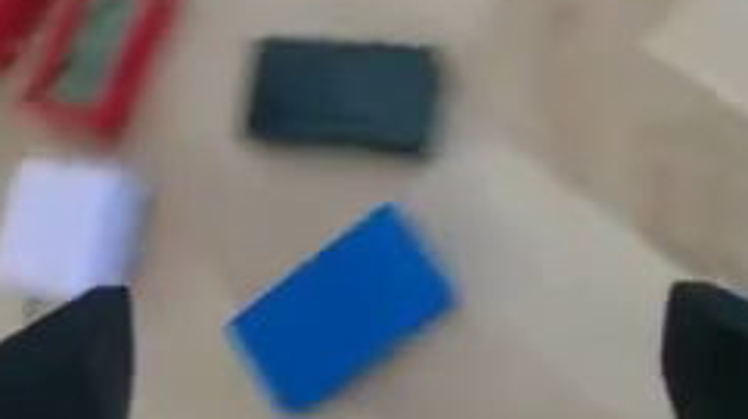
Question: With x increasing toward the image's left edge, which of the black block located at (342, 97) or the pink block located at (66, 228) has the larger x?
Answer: the pink block

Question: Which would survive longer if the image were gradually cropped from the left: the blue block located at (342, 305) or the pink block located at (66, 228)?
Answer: the blue block

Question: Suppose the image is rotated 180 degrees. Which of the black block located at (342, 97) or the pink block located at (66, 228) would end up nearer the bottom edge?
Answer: the black block

